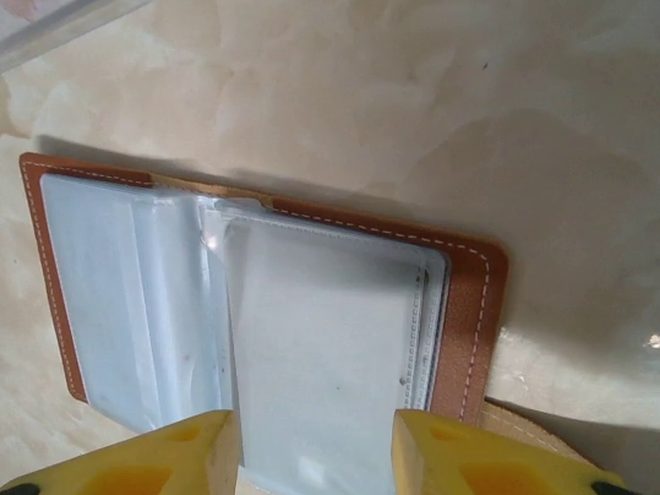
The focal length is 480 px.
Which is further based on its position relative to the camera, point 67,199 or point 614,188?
point 67,199

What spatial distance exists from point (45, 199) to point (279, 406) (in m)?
0.103

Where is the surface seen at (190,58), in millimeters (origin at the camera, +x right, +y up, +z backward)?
(-36, 49, -123)

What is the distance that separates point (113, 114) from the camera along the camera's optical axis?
0.142 meters

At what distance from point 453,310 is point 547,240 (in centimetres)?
2.5

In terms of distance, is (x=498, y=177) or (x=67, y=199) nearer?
(x=498, y=177)

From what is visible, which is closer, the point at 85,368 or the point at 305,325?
the point at 305,325

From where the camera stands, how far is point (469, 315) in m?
0.108

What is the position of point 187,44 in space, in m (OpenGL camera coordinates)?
(-0.036, 0.052, -0.121)

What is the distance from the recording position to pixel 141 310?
0.149m

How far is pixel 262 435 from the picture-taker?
0.485 ft

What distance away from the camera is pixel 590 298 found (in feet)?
0.322

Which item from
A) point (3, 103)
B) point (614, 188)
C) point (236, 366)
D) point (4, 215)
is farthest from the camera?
point (4, 215)

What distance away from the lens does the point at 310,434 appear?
139 mm

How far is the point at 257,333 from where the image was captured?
0.439 feet

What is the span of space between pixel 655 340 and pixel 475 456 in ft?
0.165

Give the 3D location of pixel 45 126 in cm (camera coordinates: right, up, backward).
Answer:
(-9.7, 4.1, -15.9)

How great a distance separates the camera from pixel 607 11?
8.1 cm

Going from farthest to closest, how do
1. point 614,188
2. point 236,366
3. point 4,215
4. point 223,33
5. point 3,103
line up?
point 4,215, point 3,103, point 236,366, point 223,33, point 614,188

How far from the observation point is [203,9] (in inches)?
4.56

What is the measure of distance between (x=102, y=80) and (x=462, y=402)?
134 mm

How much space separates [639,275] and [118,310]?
0.470 ft

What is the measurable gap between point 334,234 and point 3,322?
0.199m
